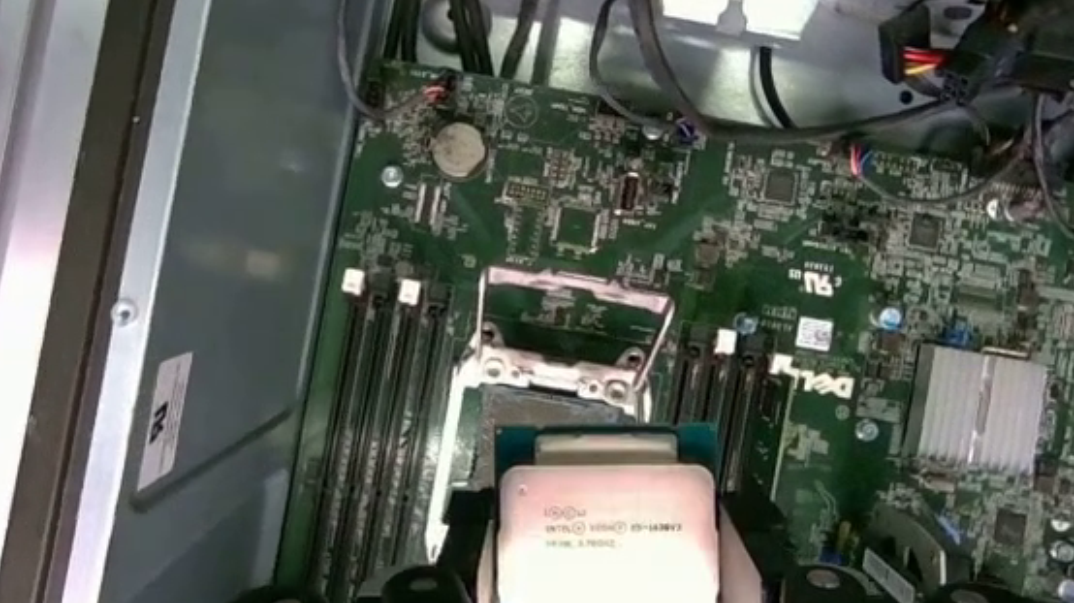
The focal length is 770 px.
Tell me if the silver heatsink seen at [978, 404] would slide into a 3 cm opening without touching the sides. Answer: No.
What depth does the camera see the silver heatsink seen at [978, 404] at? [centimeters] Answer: 28.2
